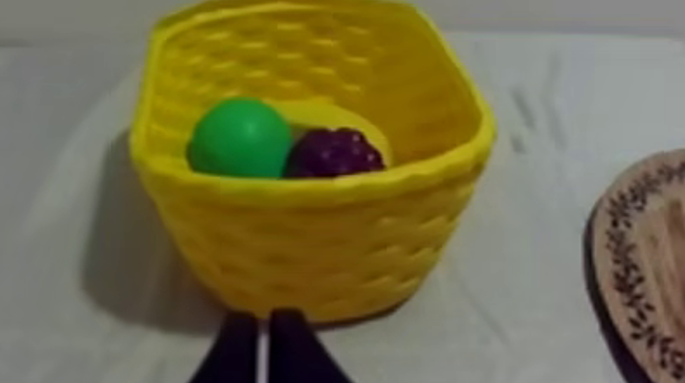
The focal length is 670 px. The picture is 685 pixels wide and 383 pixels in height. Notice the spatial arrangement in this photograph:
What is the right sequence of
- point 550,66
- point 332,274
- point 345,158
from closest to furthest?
point 332,274, point 345,158, point 550,66

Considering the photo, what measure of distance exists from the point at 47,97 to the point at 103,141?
4.39 inches

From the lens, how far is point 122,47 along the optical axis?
65.0 cm

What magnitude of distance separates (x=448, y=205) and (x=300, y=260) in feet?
0.260

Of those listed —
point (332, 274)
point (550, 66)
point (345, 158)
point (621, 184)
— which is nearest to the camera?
point (332, 274)

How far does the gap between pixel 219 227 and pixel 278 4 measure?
0.229 meters

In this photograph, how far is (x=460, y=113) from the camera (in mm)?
377

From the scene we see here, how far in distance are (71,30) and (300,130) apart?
350 mm

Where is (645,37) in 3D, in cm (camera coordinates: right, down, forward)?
(35.2, -17.1, 69.8)

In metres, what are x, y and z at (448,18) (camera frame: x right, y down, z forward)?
(0.115, -0.182, 0.690)

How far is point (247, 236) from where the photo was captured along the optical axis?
0.313m

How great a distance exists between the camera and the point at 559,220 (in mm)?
446

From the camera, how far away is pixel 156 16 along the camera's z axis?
26.41 inches

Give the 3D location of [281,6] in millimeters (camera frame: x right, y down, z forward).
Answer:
(-43, -136, 480)

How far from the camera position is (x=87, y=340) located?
355 mm

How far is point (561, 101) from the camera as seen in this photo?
22.54 inches

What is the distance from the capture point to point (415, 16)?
45.0cm

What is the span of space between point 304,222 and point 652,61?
506mm

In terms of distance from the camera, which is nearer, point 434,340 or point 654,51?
point 434,340

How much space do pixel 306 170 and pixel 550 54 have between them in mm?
363

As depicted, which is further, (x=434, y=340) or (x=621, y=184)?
(x=621, y=184)

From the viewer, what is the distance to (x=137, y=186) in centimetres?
46.8
